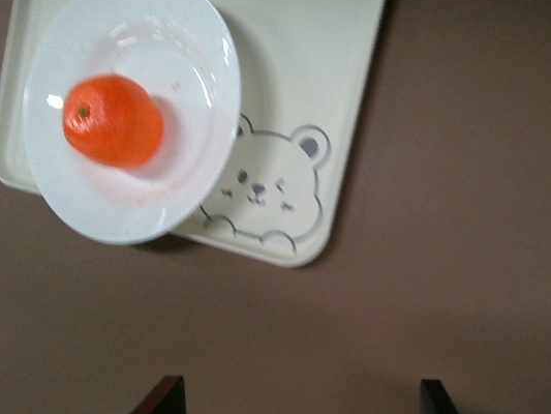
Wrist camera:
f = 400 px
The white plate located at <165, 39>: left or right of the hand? Left.
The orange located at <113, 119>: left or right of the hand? Left.
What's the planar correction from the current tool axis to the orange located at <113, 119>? Left: 15.8 centimeters, then up: 13.8 centimeters.
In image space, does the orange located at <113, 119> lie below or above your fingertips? Above.
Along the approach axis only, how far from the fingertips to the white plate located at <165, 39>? 21.0 centimeters.
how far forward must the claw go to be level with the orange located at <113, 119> 16.4 centimeters.
